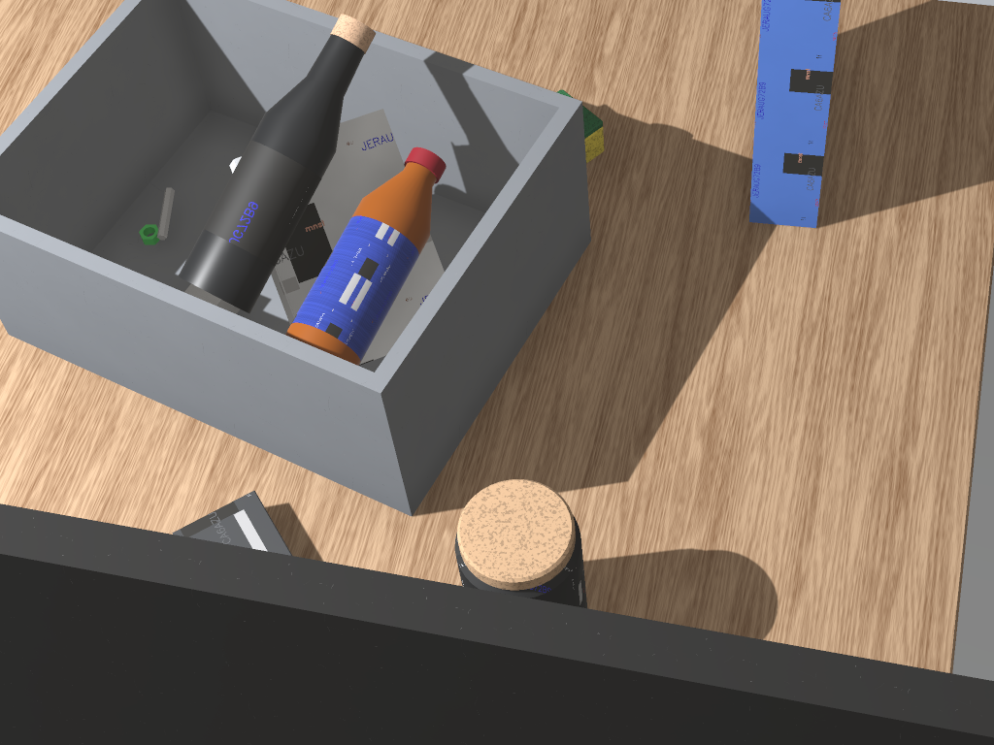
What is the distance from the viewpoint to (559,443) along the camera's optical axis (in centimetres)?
133.2

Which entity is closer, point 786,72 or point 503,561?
point 503,561

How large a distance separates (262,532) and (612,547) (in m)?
0.263

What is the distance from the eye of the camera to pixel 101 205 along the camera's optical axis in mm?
1469

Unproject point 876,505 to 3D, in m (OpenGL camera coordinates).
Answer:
(0.284, -0.100, -1.277)

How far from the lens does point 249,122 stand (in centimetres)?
155.0

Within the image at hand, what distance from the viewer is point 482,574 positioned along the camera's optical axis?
112.0 cm

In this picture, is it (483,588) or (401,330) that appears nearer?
(483,588)

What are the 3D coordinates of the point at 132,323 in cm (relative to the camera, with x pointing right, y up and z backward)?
(-27.6, 3.7, -128.9)

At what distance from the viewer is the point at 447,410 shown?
1291 mm

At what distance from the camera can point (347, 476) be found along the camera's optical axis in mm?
1308

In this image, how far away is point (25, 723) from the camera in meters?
0.785

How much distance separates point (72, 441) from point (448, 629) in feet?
2.773

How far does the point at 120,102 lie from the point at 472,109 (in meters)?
0.309

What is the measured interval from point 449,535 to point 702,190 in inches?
15.46

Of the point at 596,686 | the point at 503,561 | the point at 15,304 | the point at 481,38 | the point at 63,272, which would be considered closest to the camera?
the point at 596,686

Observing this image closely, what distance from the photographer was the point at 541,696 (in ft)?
2.021
